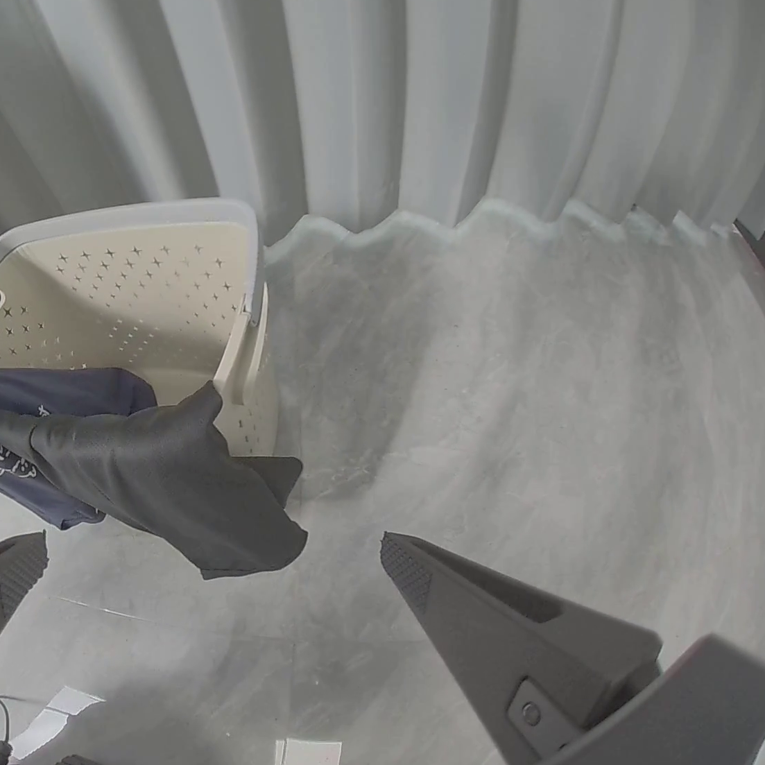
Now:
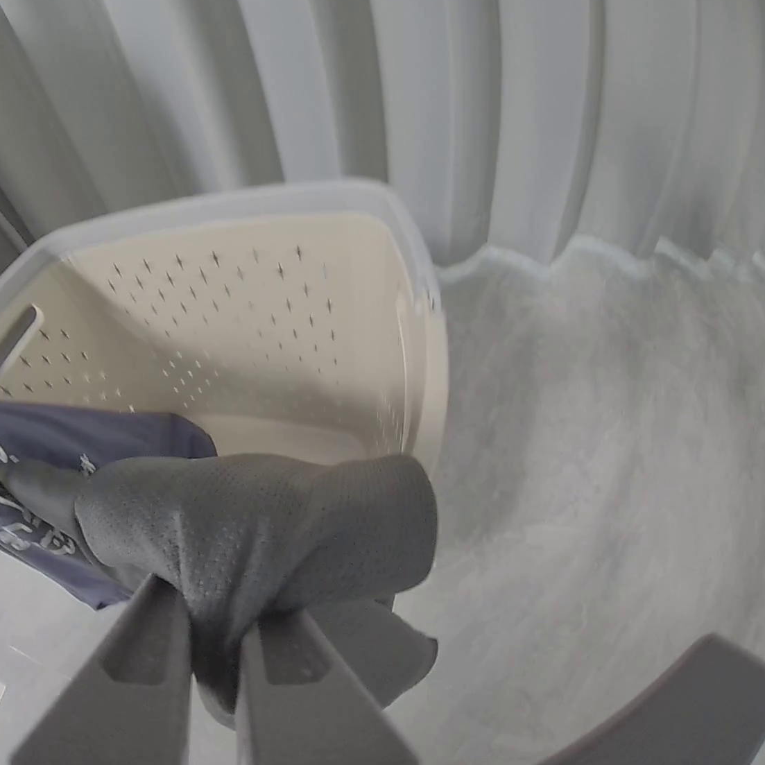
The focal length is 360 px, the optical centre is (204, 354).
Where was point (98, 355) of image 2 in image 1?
[52, 325]
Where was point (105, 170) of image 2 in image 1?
[48, 158]
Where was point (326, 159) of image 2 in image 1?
[241, 146]
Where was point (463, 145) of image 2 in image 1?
[365, 126]
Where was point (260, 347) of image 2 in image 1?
[180, 311]
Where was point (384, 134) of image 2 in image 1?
[296, 116]
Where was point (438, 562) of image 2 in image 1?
[336, 476]
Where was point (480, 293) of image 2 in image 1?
[386, 253]
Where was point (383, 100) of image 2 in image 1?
[294, 87]
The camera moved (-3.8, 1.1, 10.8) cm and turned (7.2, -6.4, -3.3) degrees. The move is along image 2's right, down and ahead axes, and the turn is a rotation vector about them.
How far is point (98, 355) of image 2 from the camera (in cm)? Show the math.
Match in image 1: (52, 325)
Lens distortion: too large to triangulate
Depth: about 45.2 cm
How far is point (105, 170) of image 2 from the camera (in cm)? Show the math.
Match in image 1: (48, 158)
Lens distortion: too large to triangulate
Depth: about 59.4 cm
